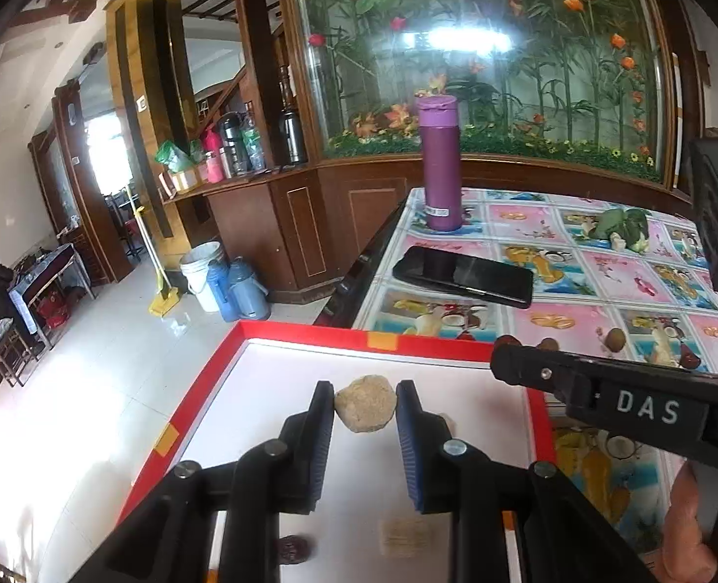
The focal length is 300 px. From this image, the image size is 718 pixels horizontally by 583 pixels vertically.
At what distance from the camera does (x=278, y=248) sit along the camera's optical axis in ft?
4.969

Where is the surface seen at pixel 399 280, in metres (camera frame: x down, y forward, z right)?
(-0.013, 0.364, 0.048)

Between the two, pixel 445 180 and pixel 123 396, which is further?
pixel 123 396

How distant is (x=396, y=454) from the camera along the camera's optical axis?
0.181 meters

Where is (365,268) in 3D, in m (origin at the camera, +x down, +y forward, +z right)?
(-0.031, 0.403, 0.009)

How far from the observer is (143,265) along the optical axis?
2823 mm

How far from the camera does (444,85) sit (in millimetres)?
1052

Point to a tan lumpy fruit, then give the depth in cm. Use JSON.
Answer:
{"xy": [366, 409], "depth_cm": 11.3}

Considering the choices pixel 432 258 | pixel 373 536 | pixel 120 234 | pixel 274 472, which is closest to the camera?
pixel 274 472

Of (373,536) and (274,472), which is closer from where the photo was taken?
(274,472)

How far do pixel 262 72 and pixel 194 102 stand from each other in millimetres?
784

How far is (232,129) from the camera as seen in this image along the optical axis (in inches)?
56.57

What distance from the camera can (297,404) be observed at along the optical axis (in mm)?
221

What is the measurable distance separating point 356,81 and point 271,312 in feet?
4.242

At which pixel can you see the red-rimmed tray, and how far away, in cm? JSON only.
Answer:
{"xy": [289, 335], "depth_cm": 26.9}

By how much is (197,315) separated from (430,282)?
72.93 inches

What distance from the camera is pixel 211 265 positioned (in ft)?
5.090

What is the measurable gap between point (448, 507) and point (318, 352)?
213 mm

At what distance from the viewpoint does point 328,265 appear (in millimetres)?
1646
